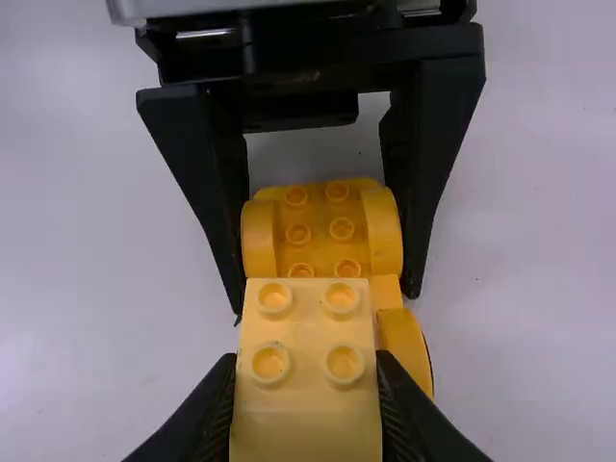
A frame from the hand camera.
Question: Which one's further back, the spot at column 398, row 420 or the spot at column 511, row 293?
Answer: spot at column 511, row 293

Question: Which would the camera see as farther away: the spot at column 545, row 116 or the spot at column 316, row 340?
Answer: spot at column 545, row 116

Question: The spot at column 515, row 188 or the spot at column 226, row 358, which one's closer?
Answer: spot at column 226, row 358

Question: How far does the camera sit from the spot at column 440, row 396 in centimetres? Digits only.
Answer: 13.4

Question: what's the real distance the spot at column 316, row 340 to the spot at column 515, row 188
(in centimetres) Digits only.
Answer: 13.1

